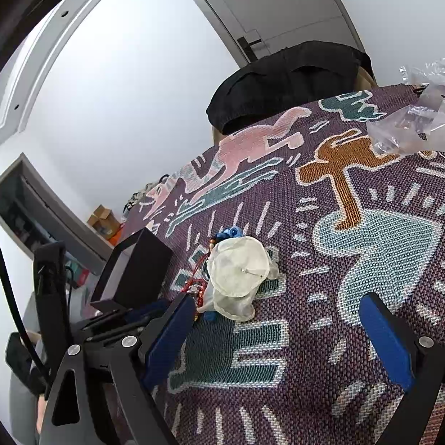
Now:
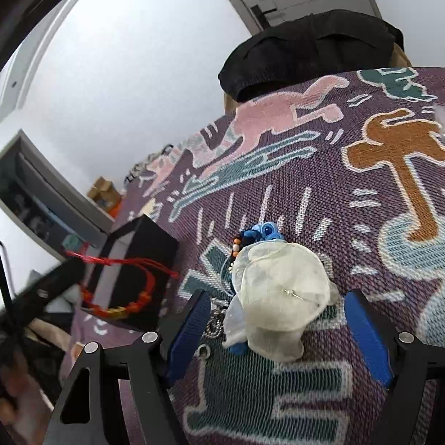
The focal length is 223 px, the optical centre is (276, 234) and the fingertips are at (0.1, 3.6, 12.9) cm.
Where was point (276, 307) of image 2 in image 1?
[234, 281]
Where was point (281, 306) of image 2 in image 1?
[237, 280]
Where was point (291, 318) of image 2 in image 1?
[244, 287]
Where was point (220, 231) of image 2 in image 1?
[203, 239]
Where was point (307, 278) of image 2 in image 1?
[255, 260]
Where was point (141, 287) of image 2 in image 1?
[141, 286]
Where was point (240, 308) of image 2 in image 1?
[212, 286]
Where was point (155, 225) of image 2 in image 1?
[154, 236]
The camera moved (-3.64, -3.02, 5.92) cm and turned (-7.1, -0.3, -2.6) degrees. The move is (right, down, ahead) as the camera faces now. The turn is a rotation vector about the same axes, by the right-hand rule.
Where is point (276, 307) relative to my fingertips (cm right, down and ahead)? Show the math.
In image 1: (234, 281)
Lens distortion: small
Corrected for the turn = (234, 281) rotated by (7.1, 0.3, 2.6) degrees = (235, 251)
Parallax in y = 251 - 307 = -56 px
Pixels from centre = 251 - 234 = 17 px
Depth = (focal length * move down - pixels from centre * move ahead) / parallax = (223 * (-3.02) - 17 * 5.92) / (-56) = (-673.46 - 100.64) / (-56) = -774.1 / (-56) = 13.8 cm
Right of the camera: about 0.0 cm
Down from the camera: about 4.7 cm
From the fingertips = (right, down, depth) - fingertips = (0.0, 4.7, 13.8) - (0.1, 3.6, 12.9) = (-0.1, 1.1, 0.9) cm
Would closing now pinch that exact spot? maybe
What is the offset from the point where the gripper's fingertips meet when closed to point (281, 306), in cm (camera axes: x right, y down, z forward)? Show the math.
In image 1: (237, 280)
Lens distortion: small
Corrected for the turn = (237, 280) rotated by (7.1, 0.3, 2.6) degrees = (237, 250)
Parallax in y = 250 - 306 = -56 px
Pixels from centre = 250 - 234 = 16 px
Depth = (focal length * move down - pixels from centre * move ahead) / parallax = (223 * (-3.02) - 16 * 5.92) / (-56) = (-673.46 - 94.72) / (-56) = -768.18 / (-56) = 13.7 cm
Right of the camera: about 0.3 cm
Down from the camera: about 4.6 cm
From the fingertips = (right, down, depth) - fingertips = (0.3, 4.6, 13.7) - (0.1, 3.6, 12.9) = (0.2, 1.0, 0.8) cm
Would closing now pinch that exact spot? maybe
